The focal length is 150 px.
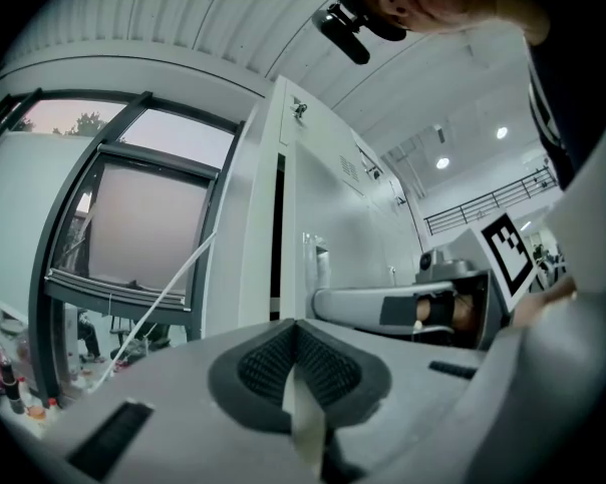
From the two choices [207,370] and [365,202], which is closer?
[207,370]

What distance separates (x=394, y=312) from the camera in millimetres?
86

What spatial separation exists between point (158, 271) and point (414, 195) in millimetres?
6872

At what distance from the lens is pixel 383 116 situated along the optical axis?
1285mm

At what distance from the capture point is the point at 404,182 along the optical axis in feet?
15.505

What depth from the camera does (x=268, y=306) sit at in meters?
0.134

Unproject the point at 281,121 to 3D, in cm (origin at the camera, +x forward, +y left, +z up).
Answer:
(25.1, 4.0, 23.7)

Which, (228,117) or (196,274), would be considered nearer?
(196,274)

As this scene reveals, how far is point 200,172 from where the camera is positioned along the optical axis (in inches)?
30.27

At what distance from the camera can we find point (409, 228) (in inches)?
24.85

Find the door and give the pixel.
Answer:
[328, 209]

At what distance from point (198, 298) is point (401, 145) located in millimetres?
5597

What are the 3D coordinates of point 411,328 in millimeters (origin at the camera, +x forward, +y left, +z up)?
(80, -72, -56)

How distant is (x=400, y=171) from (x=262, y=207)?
19.633ft

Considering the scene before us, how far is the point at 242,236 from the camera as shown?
0.150m

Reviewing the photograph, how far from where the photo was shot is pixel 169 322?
45.7 cm

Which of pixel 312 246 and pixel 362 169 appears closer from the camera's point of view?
pixel 312 246

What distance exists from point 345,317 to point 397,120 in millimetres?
1905
